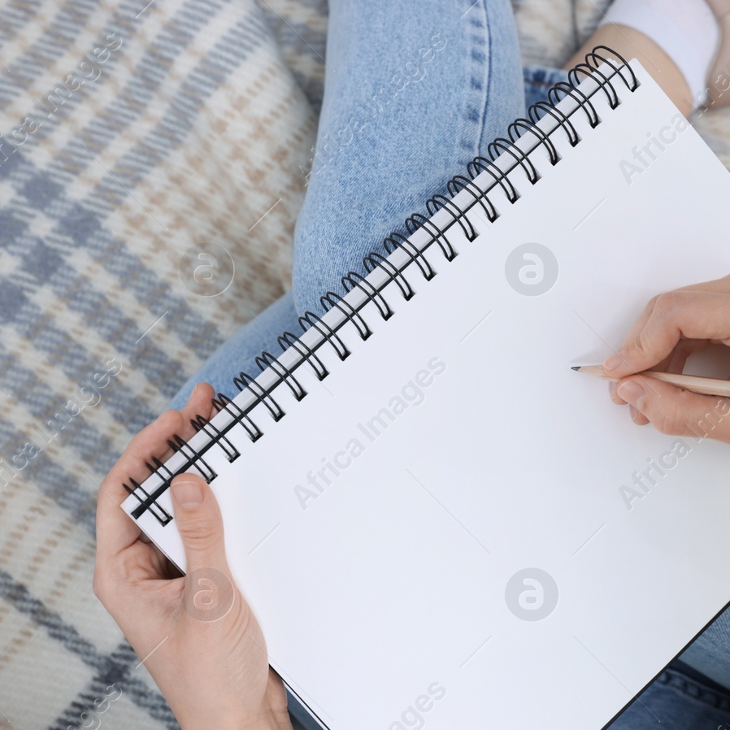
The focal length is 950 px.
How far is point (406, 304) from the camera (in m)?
0.41
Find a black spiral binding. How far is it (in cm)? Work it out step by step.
Pixel: (396, 276)
Edge pixels: (131, 514), (619, 58)
Span in the image = √((619 − 131)² + (514 − 58)²) = 668 px
Real span ≈ 29.6 cm
Distance from the camera = focal length × real span / span in the image = 950 × 29.6 / 668 = 42.1 cm
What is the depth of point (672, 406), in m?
0.40
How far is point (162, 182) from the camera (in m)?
0.59
